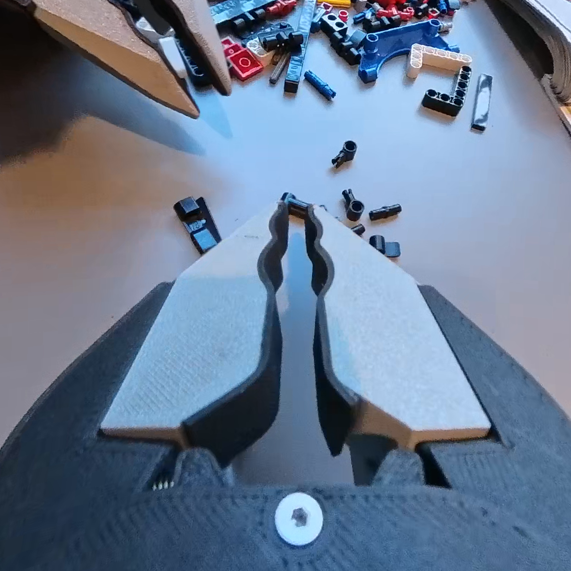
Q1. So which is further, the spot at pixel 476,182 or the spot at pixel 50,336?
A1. The spot at pixel 476,182

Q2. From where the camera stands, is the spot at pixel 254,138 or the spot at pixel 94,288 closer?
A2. The spot at pixel 94,288

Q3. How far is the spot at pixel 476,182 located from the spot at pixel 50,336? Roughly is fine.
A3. Approximately 0.22 meters

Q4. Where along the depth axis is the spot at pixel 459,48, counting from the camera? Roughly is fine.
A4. Approximately 0.25 meters

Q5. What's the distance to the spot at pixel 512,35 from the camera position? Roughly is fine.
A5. Approximately 0.26 meters

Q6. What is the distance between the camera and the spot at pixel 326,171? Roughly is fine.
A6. Approximately 0.20 meters

